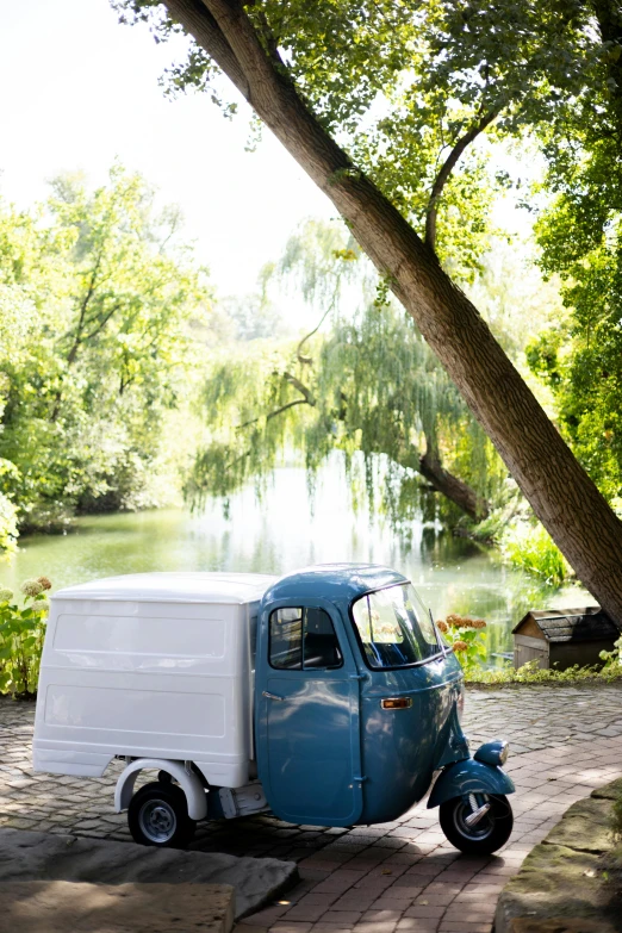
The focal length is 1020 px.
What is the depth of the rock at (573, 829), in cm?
482.0
